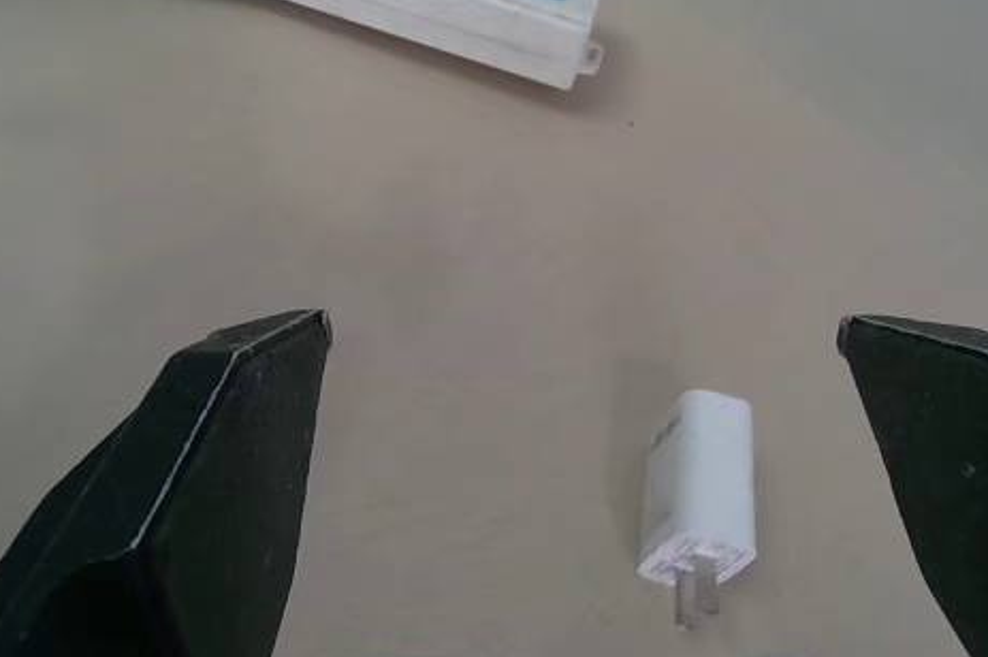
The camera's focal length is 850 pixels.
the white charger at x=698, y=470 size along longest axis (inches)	2.6
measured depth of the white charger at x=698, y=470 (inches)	9.5
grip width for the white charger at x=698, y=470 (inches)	1.3
